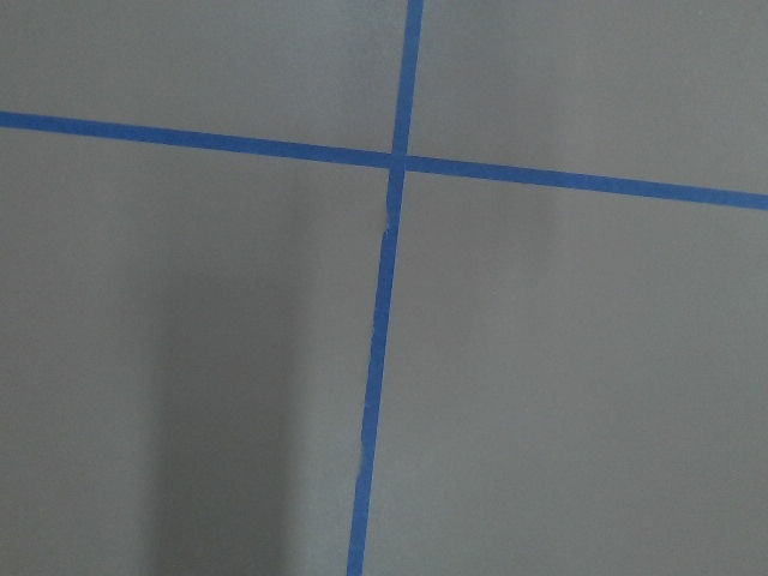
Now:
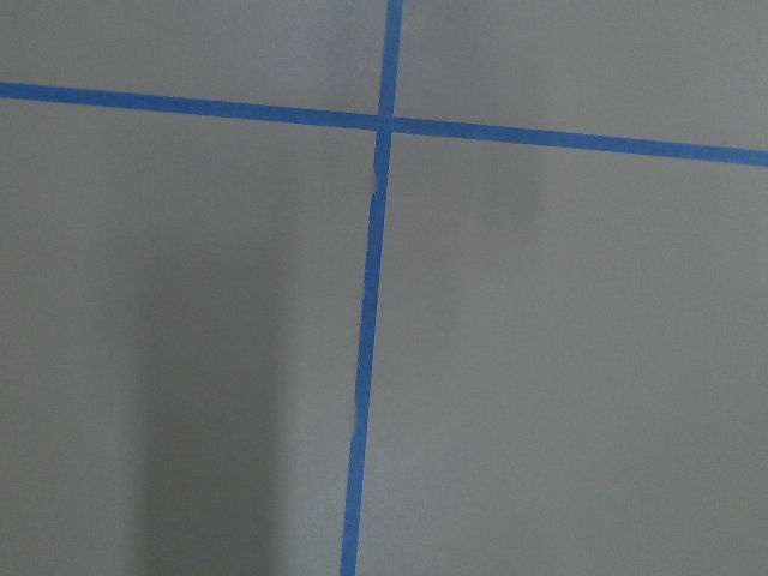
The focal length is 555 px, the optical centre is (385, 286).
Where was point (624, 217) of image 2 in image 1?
[639, 261]
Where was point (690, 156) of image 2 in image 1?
[707, 200]
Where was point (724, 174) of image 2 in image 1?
[741, 219]
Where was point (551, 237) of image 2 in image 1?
[564, 278]
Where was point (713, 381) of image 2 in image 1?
[727, 429]
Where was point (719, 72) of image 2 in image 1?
[738, 116]
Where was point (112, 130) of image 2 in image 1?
[127, 163]
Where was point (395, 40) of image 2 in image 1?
[411, 78]
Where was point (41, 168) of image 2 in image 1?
[56, 199]
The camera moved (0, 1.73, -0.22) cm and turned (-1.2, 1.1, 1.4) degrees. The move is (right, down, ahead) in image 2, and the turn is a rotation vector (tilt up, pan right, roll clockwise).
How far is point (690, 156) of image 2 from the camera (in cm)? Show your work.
Match in image 1: (707, 200)
Lens distortion: small
Corrected for the turn = (707, 200) rotated by (1.2, -1.1, -1.4) degrees = (692, 181)
Disparity in y = 181 - 156 = 25 px
Pixels from centre = 181 - 286 = -105 px
Depth = (focal length * move down - pixels from centre * move ahead) / disparity = (555 * 1.73 - (-105) * (-0.22)) / 25 = (960.15 - 23.1) / 25 = 937.05 / 25 = 37.5 cm
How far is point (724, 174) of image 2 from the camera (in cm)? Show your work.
Match in image 1: (741, 219)
Lens distortion: small
Corrected for the turn = (741, 219) rotated by (1.2, -1.1, -1.4) degrees = (725, 200)
Disparity in y = 200 - 174 = 26 px
Pixels from centre = 200 - 286 = -86 px
Depth = (focal length * move down - pixels from centre * move ahead) / disparity = (555 * 1.73 - (-86) * (-0.22)) / 26 = (960.15 - 18.92) / 26 = 941.23 / 26 = 36.2 cm
